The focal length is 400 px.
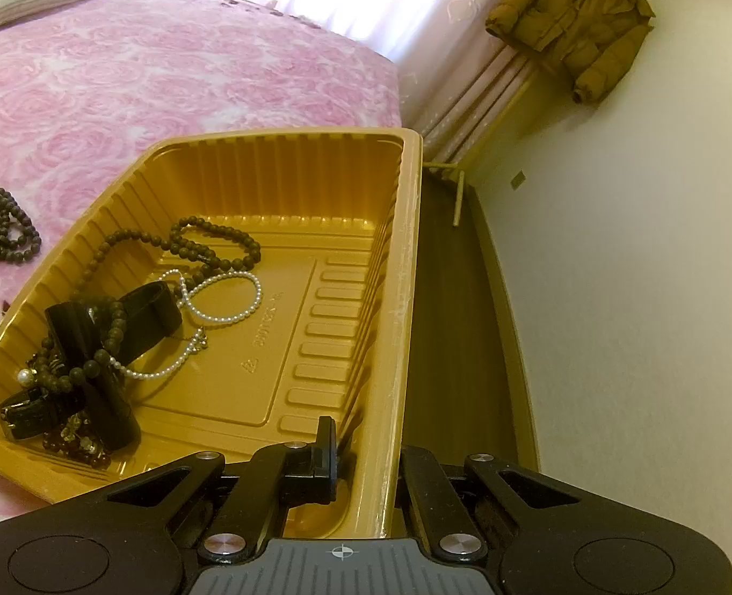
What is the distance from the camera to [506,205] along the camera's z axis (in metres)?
1.772

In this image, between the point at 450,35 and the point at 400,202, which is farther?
the point at 450,35

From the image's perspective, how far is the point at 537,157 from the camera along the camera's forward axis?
1.655 metres

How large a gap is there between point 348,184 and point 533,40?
5.129ft

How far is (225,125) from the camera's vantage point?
0.434m

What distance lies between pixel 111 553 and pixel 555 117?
6.551 feet

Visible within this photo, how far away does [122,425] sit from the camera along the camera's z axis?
15.6 centimetres

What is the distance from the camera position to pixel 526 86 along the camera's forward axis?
1524mm

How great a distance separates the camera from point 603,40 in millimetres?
1171

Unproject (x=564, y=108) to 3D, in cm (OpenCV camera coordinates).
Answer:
(90.5, -87.3, 152.2)

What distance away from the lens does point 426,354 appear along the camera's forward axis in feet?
4.041

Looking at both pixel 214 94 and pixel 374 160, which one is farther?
pixel 214 94

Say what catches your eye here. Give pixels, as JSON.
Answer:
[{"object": "brown jacket", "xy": [573, 20]}, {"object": "dark bead necklace", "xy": [197, 245]}, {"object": "pearl strand", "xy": [229, 304]}]

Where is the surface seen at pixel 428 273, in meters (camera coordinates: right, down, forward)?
(0.236, -0.093, 1.501)

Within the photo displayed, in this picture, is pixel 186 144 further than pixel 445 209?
No

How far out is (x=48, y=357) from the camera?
146 mm

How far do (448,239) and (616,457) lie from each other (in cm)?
114.3

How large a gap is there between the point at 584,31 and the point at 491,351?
54.12 inches
